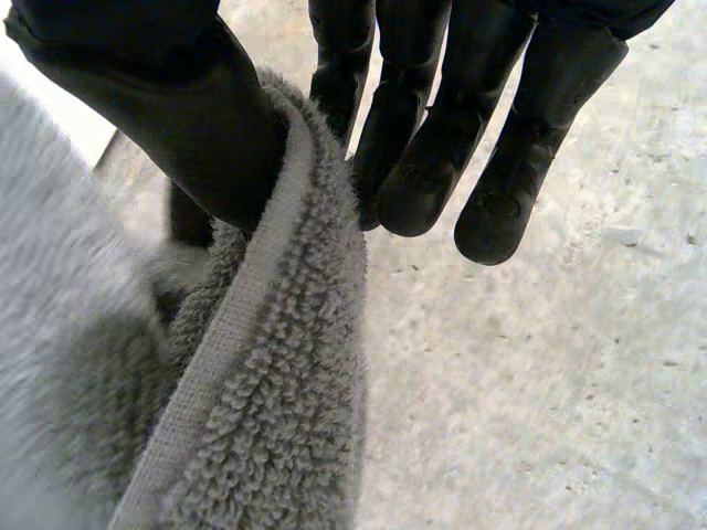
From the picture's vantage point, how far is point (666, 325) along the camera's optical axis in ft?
1.679

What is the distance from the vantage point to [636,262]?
536mm

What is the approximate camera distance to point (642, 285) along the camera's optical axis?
529 millimetres

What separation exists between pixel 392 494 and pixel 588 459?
24.1 cm

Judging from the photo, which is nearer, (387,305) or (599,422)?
(599,422)

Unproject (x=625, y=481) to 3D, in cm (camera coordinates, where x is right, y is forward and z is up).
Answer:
(31.4, 49.0, -25.1)

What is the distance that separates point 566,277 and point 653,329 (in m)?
0.112

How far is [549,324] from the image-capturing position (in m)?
0.551

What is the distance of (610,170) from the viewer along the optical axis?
56.9 centimetres

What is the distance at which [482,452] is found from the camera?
54.0cm

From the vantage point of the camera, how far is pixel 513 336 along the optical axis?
1.836 ft

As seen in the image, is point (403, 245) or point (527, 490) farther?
point (403, 245)

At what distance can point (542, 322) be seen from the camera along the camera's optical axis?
0.553 metres

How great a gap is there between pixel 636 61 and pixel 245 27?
2.159 ft

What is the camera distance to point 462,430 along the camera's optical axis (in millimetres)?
553

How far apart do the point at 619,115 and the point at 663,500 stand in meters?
0.473

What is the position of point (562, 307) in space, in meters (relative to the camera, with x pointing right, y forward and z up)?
(0.271, 0.550, -0.059)

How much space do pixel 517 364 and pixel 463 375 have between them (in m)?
0.069

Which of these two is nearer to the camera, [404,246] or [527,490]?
[527,490]

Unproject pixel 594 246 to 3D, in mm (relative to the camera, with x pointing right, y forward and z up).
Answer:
(314, 554, 19)

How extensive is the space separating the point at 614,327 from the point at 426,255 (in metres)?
0.249
